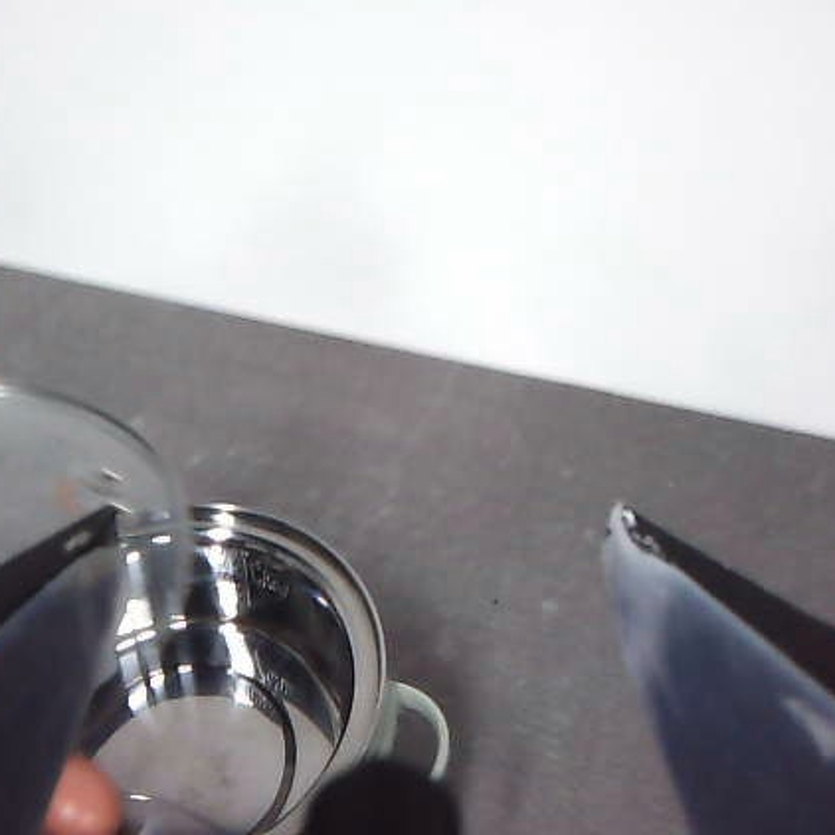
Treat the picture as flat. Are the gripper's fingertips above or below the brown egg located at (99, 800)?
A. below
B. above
B
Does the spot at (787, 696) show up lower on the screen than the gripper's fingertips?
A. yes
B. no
A
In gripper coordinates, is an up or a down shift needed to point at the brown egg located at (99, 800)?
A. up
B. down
B
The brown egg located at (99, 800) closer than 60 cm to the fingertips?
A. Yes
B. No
A
